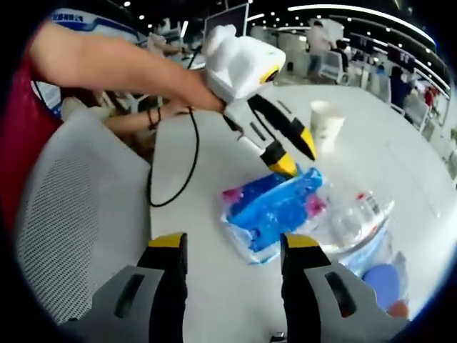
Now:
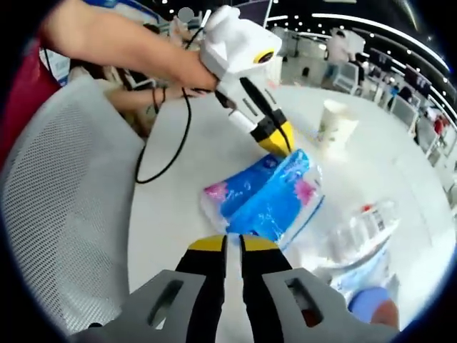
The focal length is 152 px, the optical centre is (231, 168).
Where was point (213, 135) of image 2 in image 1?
[214, 150]
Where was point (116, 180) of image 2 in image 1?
[131, 205]
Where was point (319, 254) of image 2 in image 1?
[325, 242]
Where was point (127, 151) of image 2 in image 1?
[136, 176]
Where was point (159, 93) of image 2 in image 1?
[155, 114]
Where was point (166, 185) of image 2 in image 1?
[180, 203]
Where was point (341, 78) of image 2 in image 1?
[326, 67]
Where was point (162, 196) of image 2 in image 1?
[178, 214]
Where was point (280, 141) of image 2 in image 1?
moved
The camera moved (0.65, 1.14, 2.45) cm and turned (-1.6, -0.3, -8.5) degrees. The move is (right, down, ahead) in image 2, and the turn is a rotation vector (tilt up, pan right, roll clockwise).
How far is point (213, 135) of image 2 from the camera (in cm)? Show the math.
Match in image 1: (214, 150)
Lens distortion: small
Without the rotation = (214, 150) rotated by (1.6, 0.3, 8.5) degrees = (218, 143)
Disparity in y = 143 - 135 = 8 px, too small to triangulate
Depth by eye: about 27.0 cm
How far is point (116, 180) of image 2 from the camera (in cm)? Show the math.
Match in image 1: (131, 205)
Lens distortion: too large to triangulate
Depth by eye: about 18.5 cm
